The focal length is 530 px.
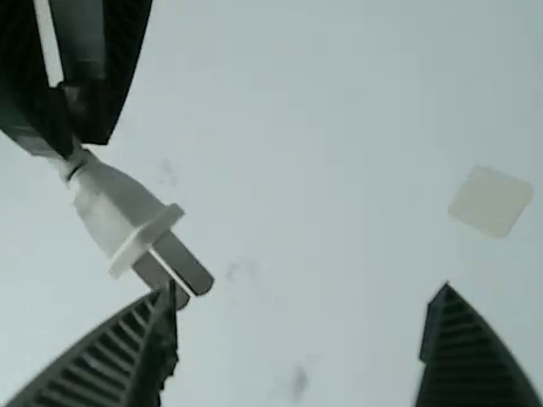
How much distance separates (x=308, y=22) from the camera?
1.899 ft

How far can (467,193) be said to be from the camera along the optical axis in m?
0.499

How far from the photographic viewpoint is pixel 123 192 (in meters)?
0.127

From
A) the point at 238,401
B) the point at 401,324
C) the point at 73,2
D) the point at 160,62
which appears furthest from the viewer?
the point at 160,62

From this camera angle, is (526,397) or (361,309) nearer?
(526,397)

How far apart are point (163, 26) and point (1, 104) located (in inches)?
23.96

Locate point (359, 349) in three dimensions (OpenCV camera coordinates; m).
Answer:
(0.082, 0.136, 0.504)

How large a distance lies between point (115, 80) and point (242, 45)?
50.3 centimetres

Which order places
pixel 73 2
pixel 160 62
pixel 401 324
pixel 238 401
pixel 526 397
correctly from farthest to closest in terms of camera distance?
pixel 160 62
pixel 238 401
pixel 401 324
pixel 73 2
pixel 526 397

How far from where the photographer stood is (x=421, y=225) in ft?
1.662

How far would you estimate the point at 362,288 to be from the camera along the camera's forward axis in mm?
512

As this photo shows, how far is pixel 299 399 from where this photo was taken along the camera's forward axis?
0.521m

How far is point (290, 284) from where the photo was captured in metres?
0.541

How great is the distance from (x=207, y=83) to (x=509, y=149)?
329 millimetres

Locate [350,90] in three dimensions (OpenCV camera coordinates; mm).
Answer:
(80, -115, 548)

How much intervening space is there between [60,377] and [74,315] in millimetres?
590

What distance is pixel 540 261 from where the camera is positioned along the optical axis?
18.17 inches

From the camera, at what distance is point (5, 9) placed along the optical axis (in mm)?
94

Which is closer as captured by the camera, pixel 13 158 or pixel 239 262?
pixel 239 262

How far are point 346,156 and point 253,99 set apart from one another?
0.130 metres

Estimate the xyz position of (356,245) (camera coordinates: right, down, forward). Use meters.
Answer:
(0.082, 0.040, 0.521)

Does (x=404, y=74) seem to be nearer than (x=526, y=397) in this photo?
No

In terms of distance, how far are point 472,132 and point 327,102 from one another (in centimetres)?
14.2
